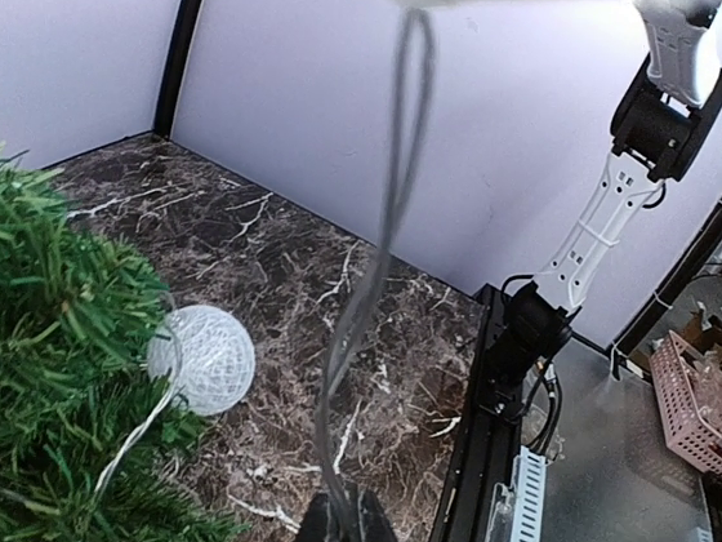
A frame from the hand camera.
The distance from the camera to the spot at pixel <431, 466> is 427 mm.
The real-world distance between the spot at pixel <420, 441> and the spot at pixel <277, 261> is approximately 308 mm.
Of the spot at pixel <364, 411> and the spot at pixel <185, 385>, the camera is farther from the spot at pixel <364, 411>.
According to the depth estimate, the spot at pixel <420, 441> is 449 mm from the camera.
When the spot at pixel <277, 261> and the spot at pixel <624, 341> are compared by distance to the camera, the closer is the spot at pixel <277, 261>.
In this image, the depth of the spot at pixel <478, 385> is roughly 546 mm.
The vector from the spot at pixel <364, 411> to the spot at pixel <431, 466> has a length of 93 mm.
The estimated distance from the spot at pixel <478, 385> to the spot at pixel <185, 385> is 457 mm.
